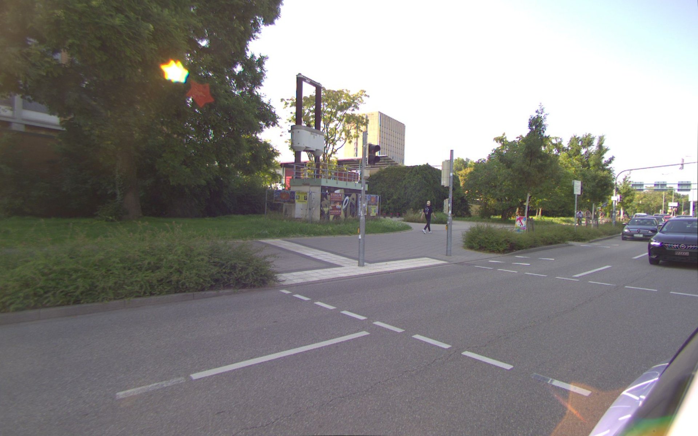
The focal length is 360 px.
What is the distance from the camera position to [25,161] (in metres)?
20.4

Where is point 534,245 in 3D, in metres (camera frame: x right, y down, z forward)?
(8.05, 1.29, 15.28)

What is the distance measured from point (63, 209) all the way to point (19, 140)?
13.1 feet

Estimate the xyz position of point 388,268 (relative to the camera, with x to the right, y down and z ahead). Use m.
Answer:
(1.13, 1.37, 9.34)

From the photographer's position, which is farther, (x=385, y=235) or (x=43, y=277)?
(x=385, y=235)

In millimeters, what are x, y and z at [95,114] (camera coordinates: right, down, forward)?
(-6825, -2624, 9890)

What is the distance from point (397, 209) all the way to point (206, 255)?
36383 millimetres

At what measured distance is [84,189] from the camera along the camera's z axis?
20751mm

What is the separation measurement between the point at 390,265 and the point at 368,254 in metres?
1.65

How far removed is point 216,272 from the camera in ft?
22.7

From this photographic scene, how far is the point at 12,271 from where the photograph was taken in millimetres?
5146

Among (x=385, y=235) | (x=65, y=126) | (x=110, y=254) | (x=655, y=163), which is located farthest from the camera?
(x=655, y=163)

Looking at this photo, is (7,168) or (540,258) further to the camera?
(7,168)

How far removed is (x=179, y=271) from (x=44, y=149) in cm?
2149

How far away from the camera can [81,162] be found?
2096 cm

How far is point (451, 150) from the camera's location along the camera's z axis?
12.2 m

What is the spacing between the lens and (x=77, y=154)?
21.7 metres

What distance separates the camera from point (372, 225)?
64.2 feet

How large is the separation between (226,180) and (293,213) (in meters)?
5.74

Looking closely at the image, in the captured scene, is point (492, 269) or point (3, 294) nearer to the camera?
point (3, 294)

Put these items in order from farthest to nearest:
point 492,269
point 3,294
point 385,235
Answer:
point 385,235 > point 492,269 > point 3,294

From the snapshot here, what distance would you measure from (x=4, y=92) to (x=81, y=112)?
5296mm

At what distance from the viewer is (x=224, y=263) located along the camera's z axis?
6.83 m
